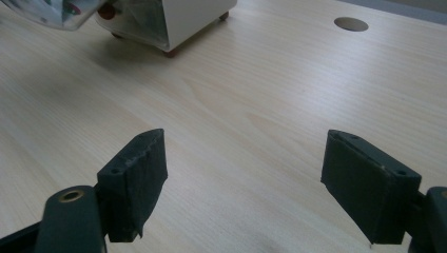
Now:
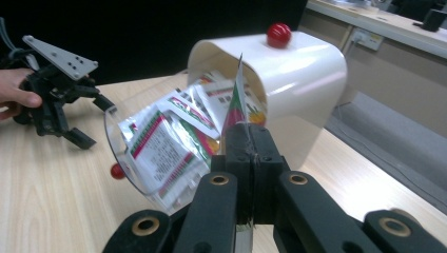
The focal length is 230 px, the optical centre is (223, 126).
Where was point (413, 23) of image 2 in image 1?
out of view
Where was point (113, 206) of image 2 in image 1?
[27, 88]
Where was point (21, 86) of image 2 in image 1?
out of view
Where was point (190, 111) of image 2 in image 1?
out of view
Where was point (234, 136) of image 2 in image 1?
moved
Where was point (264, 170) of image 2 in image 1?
on the gripper
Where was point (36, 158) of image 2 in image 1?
out of view
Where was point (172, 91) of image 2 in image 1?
out of view
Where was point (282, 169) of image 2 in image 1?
on the gripper
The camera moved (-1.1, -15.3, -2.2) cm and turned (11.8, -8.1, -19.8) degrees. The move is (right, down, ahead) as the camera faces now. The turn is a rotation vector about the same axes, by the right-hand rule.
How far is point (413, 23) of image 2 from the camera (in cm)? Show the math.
Same point in image 1: out of view, so can't triangulate
Depth ≈ 132.8 cm
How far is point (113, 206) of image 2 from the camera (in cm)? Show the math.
Same point in image 1: (27, 88)
Lens distortion: small
With the camera's turn undone = (27, 88) rotated by (-11.8, 8.1, 19.8) degrees = (96, 85)
Shift in y = 85 − 206 = -121 px
Pixels from centre = 85 − 126 = -41 px
Depth = (focal length × move down − pixels from centre × move ahead) / shift = (230 × (-15.3) − (-41) × (-2.2)) / (-121) = (-3519 − 90.2) / (-121) = -3609.2 / (-121) = 29.8 cm
